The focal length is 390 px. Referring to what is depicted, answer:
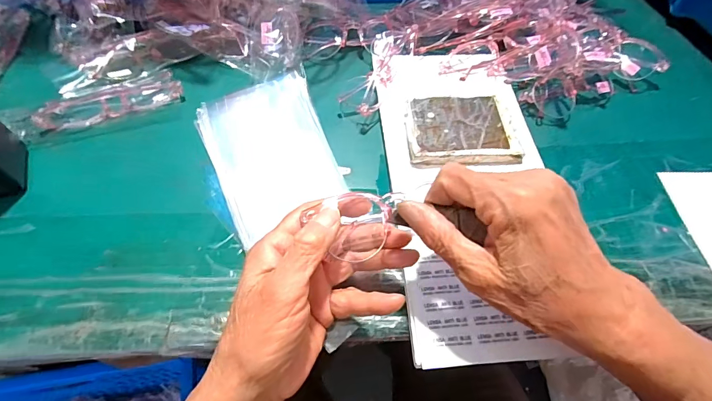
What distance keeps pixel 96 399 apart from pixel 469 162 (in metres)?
0.805

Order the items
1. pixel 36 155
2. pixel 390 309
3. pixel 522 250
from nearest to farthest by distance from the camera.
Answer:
pixel 522 250
pixel 390 309
pixel 36 155

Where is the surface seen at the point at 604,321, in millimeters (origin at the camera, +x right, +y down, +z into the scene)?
(131, 64, 205)

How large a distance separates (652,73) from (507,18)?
17.0 cm

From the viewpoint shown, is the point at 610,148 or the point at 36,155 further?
the point at 610,148

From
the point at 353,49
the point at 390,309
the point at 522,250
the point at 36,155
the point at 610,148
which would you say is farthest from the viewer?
the point at 353,49

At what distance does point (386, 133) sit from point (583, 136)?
200mm

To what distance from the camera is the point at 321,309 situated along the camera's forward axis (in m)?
0.257

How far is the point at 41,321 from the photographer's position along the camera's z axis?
27.3cm

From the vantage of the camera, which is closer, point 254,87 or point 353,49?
point 254,87

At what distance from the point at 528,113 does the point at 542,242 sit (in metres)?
0.238

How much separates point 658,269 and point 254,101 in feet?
1.248

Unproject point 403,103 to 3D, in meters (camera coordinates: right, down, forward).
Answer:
(0.045, -0.093, 0.372)

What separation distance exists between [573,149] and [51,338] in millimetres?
457

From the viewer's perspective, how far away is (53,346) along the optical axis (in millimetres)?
268

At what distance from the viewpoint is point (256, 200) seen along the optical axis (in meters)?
0.320

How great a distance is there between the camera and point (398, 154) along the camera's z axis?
348 mm

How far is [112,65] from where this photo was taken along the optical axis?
1.250 feet

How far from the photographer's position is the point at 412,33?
407 mm

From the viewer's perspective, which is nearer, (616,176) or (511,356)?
(511,356)

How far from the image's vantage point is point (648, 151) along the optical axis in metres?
0.378

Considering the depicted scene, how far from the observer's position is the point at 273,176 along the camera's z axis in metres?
0.338

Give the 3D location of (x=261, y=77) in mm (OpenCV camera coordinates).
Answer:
(-99, -128, 405)
